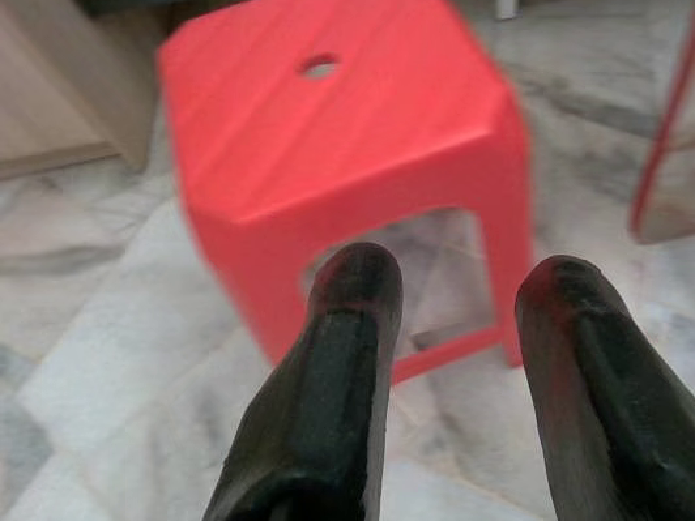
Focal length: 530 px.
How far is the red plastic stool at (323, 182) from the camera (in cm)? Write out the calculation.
True span ~ 26.6 cm
Edge pixels: (181, 205), (528, 151)
Span in pixels = sqrt((528 - 181)**2 + (205 - 151)**2) = 351 px
Distance from the camera = focal length * true span / span in pixels = 530 * 26.6 / 351 = 40.2 cm
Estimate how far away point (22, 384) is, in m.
0.815
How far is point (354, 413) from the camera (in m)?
0.061
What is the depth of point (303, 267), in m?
0.410
